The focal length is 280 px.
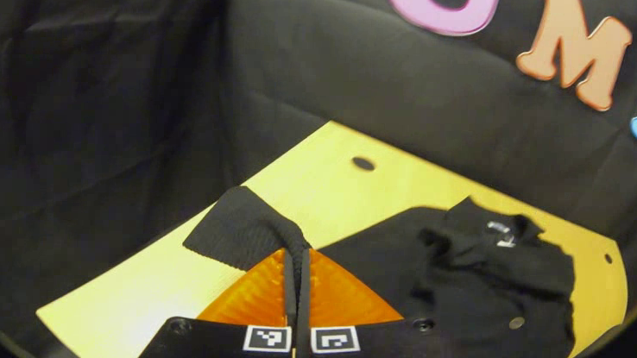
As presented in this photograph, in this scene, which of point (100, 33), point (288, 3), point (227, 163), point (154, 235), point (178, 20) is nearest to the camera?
point (100, 33)

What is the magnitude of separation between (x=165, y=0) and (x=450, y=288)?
75.6cm

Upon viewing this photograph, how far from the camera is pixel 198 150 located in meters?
0.785

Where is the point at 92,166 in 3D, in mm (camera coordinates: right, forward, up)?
(-462, 424, 5)

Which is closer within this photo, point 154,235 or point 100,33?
point 100,33

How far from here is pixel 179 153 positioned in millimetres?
716

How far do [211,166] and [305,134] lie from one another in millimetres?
368

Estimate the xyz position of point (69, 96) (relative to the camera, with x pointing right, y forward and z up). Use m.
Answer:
(-0.431, 0.303, 0.137)

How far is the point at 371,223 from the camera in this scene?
0.376 m

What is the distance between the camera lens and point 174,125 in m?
0.646

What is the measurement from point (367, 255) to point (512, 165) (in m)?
0.527

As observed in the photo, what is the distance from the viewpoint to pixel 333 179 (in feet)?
1.446

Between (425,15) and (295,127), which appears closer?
(425,15)

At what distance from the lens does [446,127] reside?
60.3cm

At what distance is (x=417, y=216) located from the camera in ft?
1.306

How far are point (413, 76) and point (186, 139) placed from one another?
64.7 centimetres

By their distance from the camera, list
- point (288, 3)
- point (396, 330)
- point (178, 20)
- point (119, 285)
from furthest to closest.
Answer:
point (288, 3) > point (178, 20) > point (119, 285) > point (396, 330)

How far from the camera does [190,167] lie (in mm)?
794

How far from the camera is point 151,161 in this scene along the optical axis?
613mm

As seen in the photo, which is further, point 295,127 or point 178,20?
point 295,127

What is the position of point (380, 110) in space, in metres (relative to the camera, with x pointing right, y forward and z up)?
(0.154, 0.640, 0.186)

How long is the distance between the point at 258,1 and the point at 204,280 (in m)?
0.730

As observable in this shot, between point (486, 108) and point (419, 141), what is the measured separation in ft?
0.638
